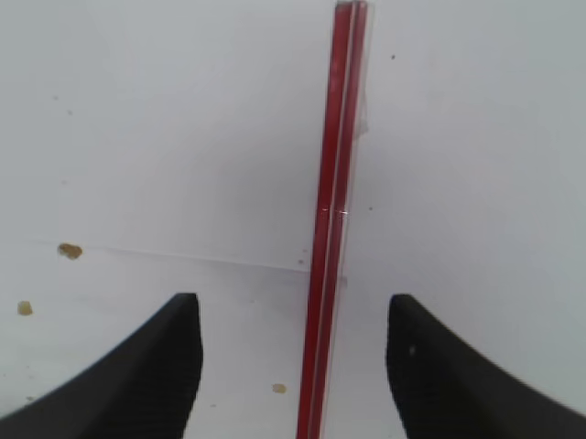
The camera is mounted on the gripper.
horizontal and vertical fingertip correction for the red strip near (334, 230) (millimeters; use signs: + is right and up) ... (+15, +3)
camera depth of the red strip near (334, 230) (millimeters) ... 171
